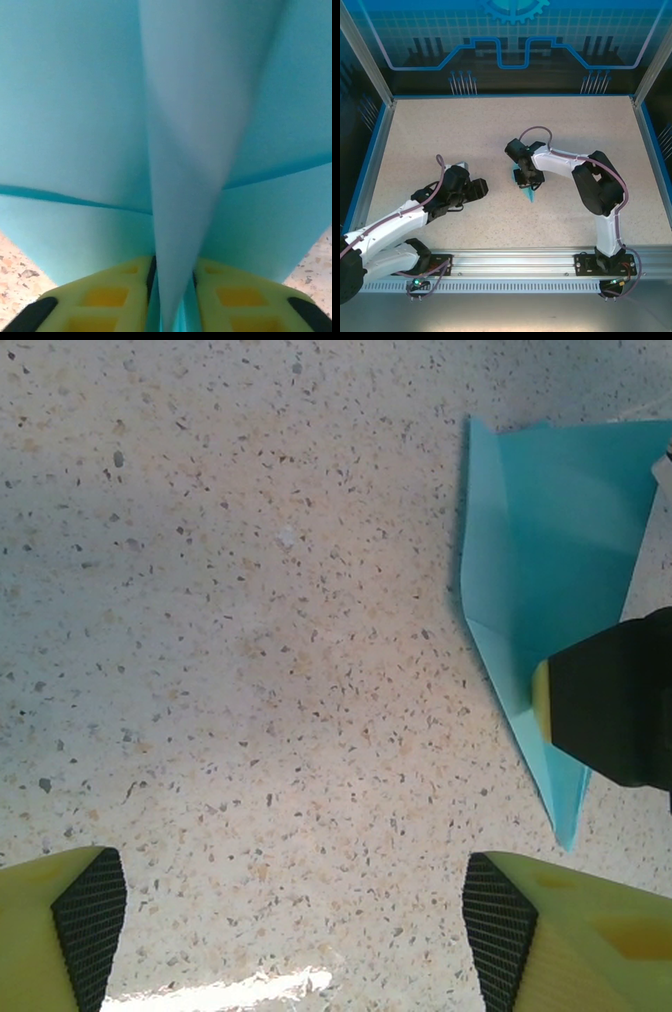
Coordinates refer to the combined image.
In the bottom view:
* **shift to point the jaws at the plane at pixel x=539, y=551:** 11.5cm to the right; 0.9cm up
* **the plane at pixel x=539, y=551 range from camera:** 25.6cm
